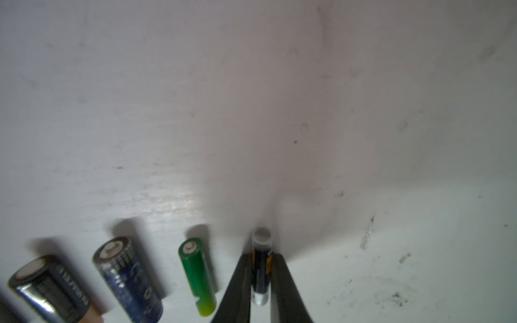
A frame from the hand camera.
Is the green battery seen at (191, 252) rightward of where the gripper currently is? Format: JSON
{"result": false}
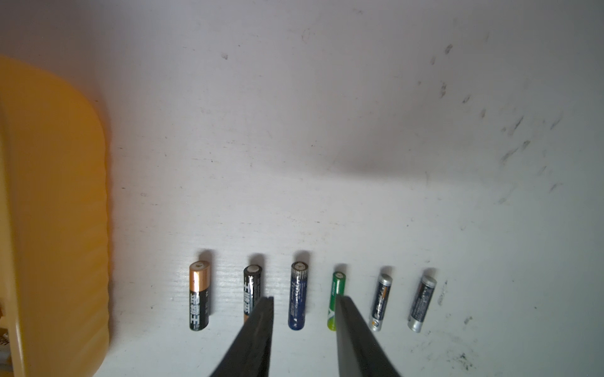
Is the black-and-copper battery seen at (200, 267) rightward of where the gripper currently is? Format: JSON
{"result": false}
